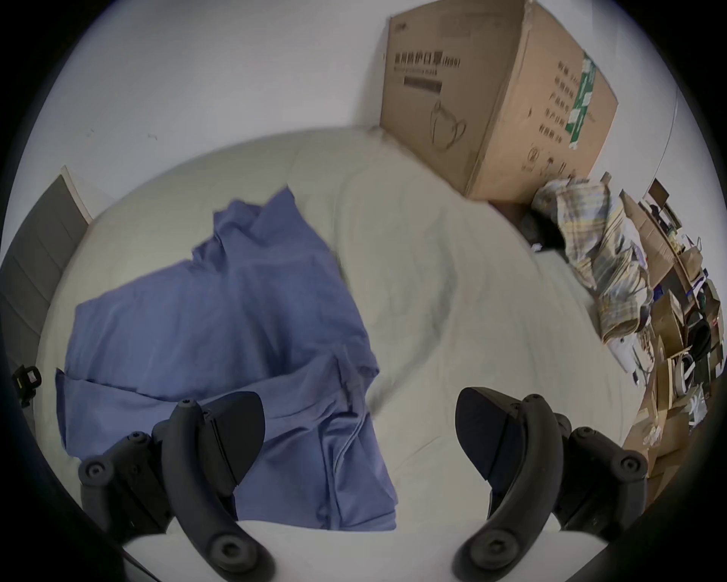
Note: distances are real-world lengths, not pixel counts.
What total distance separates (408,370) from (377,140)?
637mm

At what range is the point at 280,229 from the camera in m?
0.28

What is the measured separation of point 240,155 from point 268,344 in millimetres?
557

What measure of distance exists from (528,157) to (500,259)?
0.30 meters

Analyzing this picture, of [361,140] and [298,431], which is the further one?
[361,140]

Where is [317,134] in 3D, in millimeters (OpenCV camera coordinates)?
(-146, -495, 552)

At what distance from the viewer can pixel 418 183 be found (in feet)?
1.31

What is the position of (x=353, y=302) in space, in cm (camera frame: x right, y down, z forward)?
(-1.1, 1.2, 23.0)

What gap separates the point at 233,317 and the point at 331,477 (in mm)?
192

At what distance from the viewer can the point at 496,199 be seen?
0.42m

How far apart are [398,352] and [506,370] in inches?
5.26

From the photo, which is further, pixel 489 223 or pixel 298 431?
pixel 489 223

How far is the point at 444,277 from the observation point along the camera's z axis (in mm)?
265

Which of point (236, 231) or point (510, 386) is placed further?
point (236, 231)

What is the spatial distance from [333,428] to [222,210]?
1.218 ft

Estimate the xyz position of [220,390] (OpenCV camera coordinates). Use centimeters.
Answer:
(-15.7, 10.8, 18.6)

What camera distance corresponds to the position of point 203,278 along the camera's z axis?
0.23 meters

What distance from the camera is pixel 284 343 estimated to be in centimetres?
20.9

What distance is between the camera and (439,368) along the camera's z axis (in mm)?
201

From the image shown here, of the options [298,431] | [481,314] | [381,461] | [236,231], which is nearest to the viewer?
[381,461]

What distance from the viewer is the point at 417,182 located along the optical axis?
403 millimetres

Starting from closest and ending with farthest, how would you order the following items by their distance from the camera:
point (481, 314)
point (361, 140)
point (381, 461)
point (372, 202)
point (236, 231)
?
point (381, 461) < point (481, 314) < point (236, 231) < point (372, 202) < point (361, 140)

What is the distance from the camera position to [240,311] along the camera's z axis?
0.711ft
